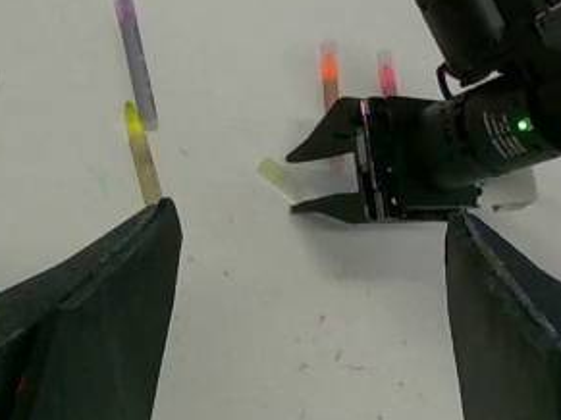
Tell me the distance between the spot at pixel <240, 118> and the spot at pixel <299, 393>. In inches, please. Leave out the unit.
7.8
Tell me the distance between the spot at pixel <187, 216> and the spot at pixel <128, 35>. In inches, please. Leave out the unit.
5.3
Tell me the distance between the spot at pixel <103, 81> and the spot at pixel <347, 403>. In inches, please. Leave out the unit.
10.6
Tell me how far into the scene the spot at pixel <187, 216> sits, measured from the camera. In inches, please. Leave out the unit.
19.9
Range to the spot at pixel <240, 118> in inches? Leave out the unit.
22.0
